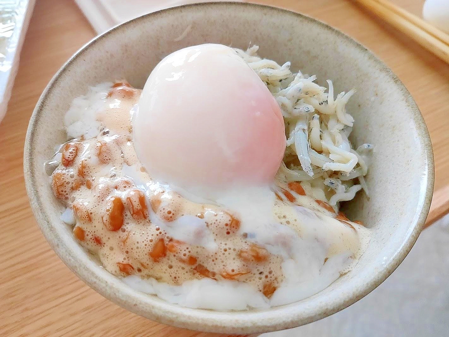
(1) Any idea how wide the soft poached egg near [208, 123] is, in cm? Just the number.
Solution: 4.5
